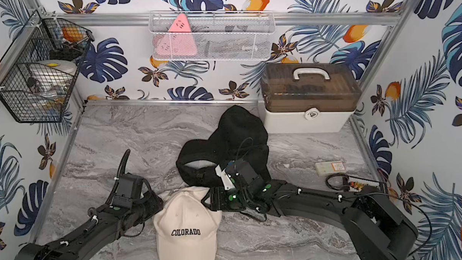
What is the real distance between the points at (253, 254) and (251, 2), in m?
0.79
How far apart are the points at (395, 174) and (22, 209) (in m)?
1.25
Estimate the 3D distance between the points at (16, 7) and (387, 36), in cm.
121.3
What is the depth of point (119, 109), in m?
1.21
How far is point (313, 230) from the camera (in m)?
0.89
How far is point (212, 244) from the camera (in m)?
0.83
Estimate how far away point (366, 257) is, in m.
0.49
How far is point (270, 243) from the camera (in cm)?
86.9
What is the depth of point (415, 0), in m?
0.88
